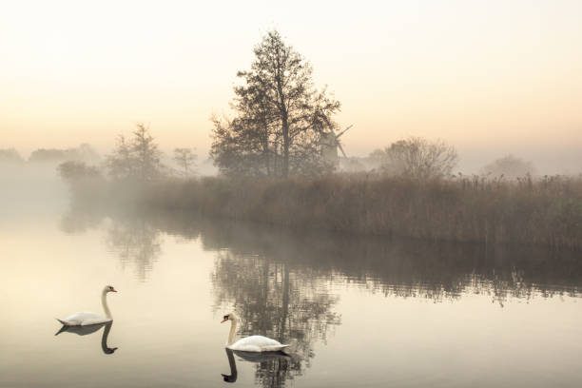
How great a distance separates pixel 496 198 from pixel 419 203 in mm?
3536

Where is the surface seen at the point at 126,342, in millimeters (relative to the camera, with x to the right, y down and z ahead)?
(-3091, 2788, 9812)

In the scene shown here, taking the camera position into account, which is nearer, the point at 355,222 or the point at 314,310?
the point at 314,310

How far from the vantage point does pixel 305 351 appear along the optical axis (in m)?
9.27

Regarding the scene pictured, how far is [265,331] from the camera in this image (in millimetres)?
10523

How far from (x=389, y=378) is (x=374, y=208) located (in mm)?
19168

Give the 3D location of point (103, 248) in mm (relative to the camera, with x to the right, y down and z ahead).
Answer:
(-8388, 2442, 23391)

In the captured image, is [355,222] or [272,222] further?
[272,222]

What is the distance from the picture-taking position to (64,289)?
14508 mm

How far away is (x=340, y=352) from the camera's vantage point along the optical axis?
9344 millimetres

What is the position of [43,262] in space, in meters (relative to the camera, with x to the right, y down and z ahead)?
(-9.01, 2.51, 19.05)

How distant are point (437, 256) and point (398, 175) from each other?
319 inches

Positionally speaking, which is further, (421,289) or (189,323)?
(421,289)

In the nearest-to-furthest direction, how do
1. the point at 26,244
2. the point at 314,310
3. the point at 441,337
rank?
the point at 441,337
the point at 314,310
the point at 26,244

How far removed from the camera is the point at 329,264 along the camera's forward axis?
18812mm

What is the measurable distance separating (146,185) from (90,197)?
18.2m

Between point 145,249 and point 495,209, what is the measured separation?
1561cm

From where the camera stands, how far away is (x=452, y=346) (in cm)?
995

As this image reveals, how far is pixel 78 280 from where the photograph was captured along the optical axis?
52.0ft

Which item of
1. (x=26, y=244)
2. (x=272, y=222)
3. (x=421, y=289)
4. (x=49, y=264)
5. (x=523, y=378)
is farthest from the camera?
(x=272, y=222)

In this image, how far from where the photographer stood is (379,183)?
89.6 feet

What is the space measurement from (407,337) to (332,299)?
11.4 feet

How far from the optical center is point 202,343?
31.9 ft
